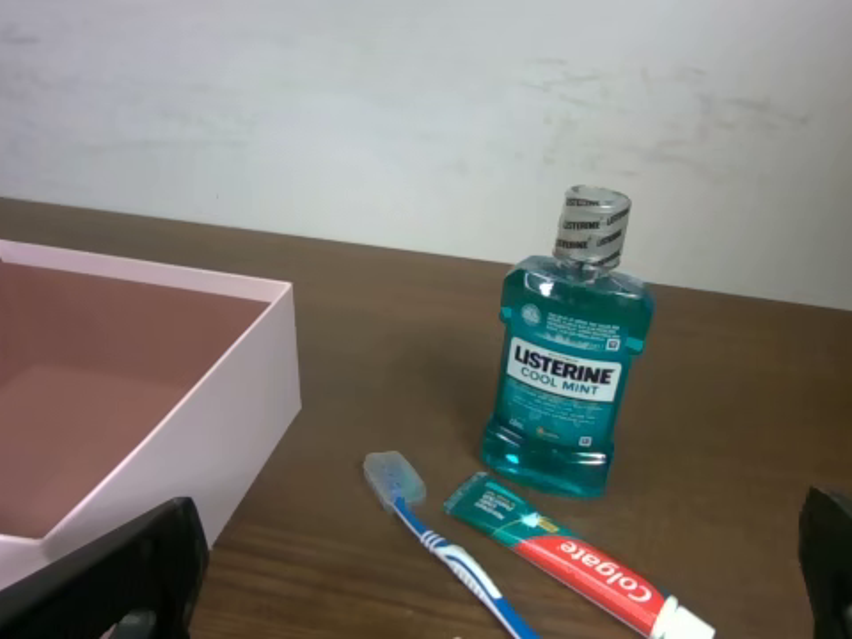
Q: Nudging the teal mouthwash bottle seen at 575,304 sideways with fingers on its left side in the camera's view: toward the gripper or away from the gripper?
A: Away from the gripper
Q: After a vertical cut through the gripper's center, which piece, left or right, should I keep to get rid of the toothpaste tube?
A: Left
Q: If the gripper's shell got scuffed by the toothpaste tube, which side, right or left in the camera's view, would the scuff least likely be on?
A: Left
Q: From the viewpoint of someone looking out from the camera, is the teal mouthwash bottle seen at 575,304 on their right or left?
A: Right
